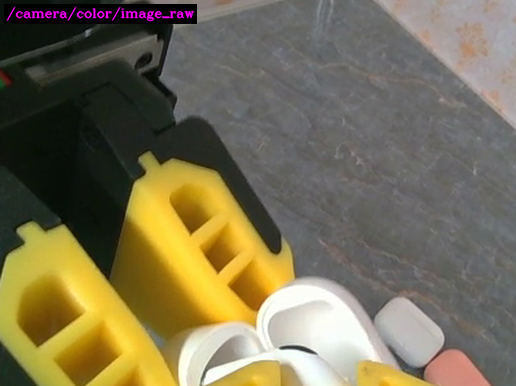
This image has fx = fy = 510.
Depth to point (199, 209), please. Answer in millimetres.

It's about 122 millimetres away.

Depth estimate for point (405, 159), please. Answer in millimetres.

The camera is 565 millimetres from point (405, 159).

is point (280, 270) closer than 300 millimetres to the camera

Yes

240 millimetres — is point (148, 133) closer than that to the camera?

Yes

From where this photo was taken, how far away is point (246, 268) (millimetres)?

Estimated at 120 millimetres.

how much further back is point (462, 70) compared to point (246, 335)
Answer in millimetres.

Point (462, 70) is 564 millimetres farther back.

